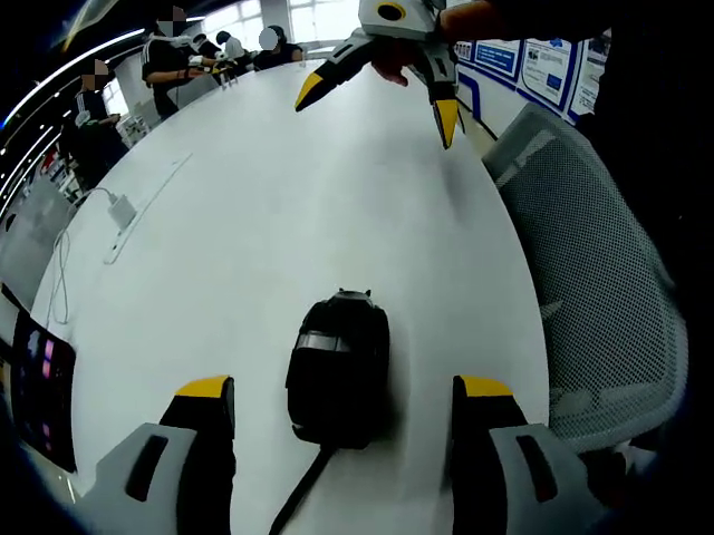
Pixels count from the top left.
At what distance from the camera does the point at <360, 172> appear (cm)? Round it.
about 31cm
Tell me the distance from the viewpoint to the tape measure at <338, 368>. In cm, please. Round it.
about 9cm
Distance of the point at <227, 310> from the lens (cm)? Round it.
about 20cm
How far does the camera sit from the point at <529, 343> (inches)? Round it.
about 7in
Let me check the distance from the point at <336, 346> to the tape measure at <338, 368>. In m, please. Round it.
about 0.01m
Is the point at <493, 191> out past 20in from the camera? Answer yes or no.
no
